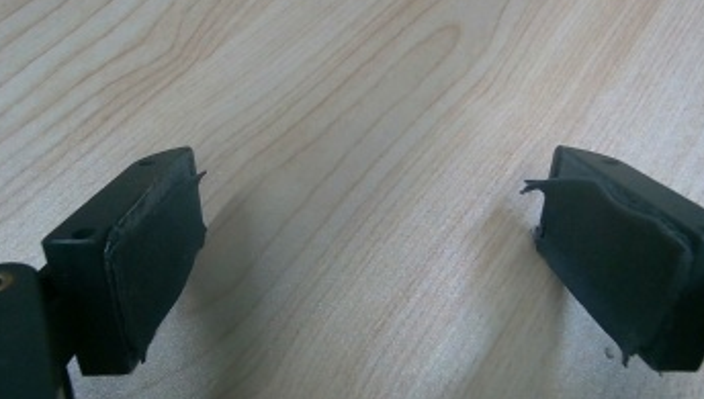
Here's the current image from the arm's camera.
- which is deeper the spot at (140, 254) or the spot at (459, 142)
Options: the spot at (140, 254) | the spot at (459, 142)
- the spot at (459, 142)
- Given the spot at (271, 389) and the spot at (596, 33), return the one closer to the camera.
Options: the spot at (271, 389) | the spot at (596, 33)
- the spot at (271, 389)
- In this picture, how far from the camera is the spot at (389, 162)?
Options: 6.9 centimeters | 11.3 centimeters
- 11.3 centimeters
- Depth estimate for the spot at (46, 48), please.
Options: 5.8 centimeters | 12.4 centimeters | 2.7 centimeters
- 12.4 centimeters
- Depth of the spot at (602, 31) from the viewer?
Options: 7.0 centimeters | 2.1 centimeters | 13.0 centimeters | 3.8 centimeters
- 13.0 centimeters
